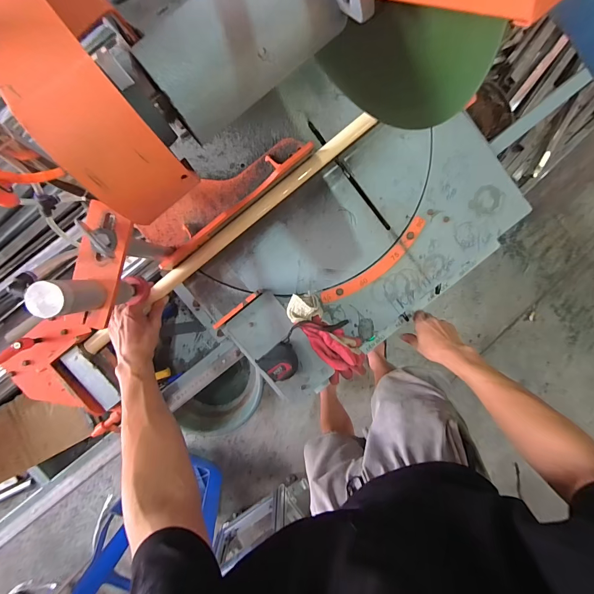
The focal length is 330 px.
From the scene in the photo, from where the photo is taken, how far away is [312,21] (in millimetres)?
265

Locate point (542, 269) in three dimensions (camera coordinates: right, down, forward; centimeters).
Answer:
(105.3, -12.0, 141.4)

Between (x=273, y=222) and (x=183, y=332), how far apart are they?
0.332 metres

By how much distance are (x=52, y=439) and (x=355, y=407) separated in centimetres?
105.4

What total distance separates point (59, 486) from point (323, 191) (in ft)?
2.771

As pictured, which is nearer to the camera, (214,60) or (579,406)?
(214,60)

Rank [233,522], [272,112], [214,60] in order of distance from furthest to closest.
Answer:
[233,522]
[272,112]
[214,60]

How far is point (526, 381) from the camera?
4.512ft

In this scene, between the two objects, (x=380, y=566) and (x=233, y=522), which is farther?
(x=233, y=522)

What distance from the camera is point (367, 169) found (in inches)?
24.98

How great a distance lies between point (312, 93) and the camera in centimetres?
61.1

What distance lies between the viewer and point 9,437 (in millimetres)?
708

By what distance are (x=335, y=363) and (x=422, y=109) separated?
431 millimetres

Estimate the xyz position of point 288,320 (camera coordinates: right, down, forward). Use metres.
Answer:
(-0.015, 0.044, 0.615)

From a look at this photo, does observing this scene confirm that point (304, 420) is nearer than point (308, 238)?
No

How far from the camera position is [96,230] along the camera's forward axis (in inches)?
14.94

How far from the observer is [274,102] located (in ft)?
1.993

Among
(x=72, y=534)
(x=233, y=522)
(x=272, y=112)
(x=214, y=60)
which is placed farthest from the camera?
(x=72, y=534)

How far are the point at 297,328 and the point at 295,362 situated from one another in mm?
63

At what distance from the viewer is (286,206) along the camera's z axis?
631 mm

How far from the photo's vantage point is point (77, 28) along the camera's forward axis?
310 millimetres

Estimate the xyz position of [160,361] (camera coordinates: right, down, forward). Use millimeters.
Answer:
(-309, 147, 750)

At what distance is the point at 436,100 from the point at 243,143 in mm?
405
